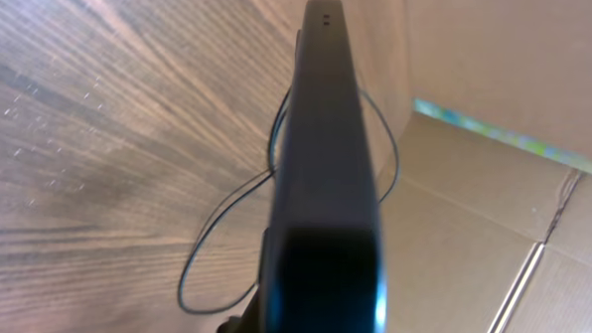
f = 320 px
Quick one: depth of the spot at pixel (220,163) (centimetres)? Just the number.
38.6
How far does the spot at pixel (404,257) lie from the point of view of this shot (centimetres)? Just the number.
91.1
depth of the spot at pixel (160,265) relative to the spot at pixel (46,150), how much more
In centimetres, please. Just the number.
14.8
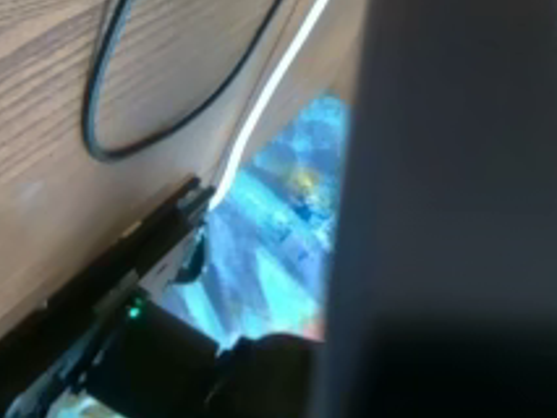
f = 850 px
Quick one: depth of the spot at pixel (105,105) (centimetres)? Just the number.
38.6
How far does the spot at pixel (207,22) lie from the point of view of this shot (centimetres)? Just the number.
44.2
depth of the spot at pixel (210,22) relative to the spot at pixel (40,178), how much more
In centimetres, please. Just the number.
7.9
